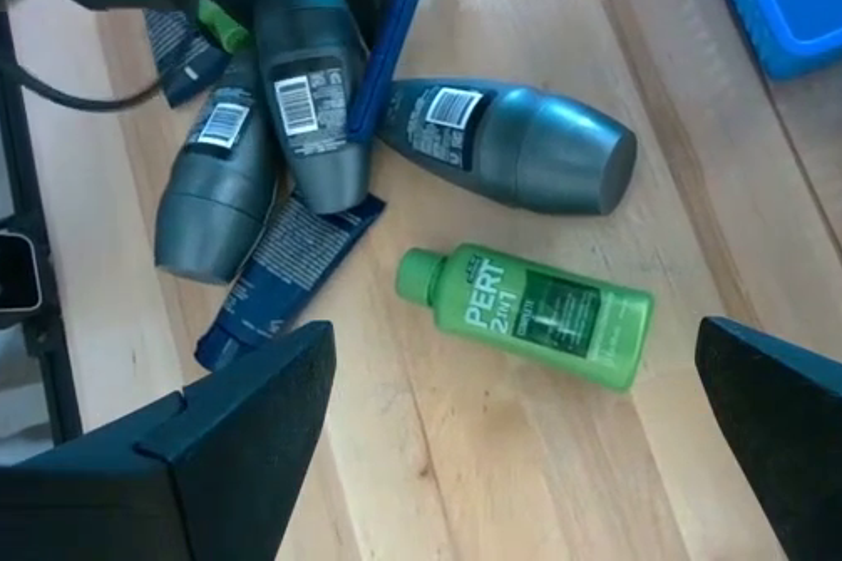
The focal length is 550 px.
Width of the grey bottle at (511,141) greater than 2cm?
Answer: yep
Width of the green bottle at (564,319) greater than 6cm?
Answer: nope
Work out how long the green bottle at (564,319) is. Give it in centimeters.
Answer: 9.8cm
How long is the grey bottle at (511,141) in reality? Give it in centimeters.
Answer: 10.4cm
